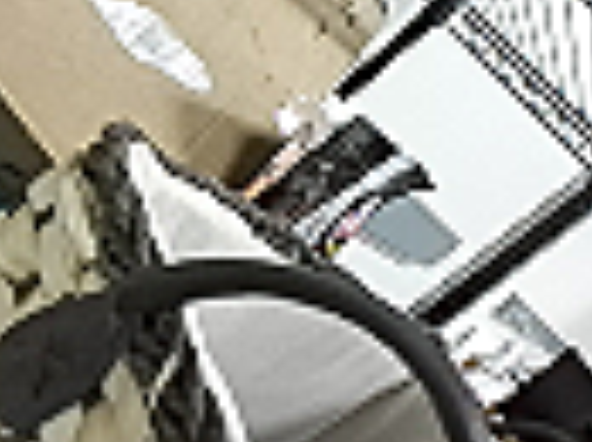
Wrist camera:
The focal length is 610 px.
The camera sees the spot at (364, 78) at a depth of 32 in.
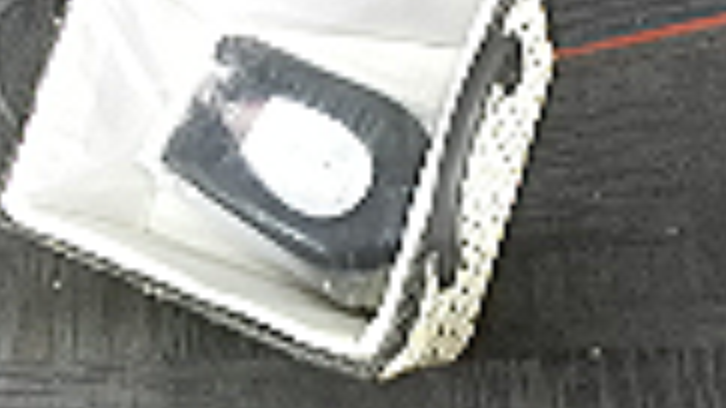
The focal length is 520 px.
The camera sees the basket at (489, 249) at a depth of 16 in.
